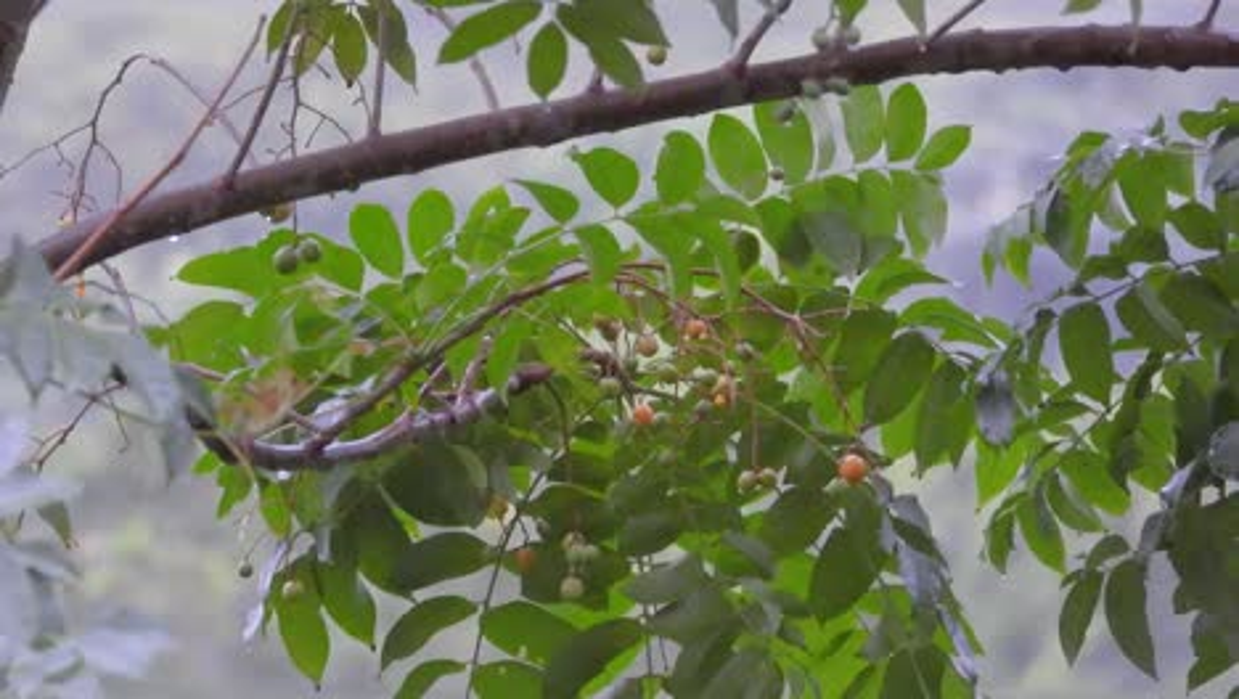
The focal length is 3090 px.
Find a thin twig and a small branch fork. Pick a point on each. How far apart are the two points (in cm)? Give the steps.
Thin twig: pixel (160, 176), depth ~ 173.9 cm
Small branch fork: pixel (379, 438), depth ~ 188.9 cm
Gap in the image plane ~ 18.9 cm
Depth gap = 188.9 - 173.9 = 15.0 cm
Total distance = sqrt(gap in the image plane**2 + depth gap**2) = sqrt(18.9**2 + 15.0**2) = 24.1 cm
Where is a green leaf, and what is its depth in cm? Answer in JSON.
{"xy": [1131, 615], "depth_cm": 208.5}
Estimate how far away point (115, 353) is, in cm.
146.0
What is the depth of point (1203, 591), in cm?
204.8
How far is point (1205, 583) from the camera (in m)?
2.05
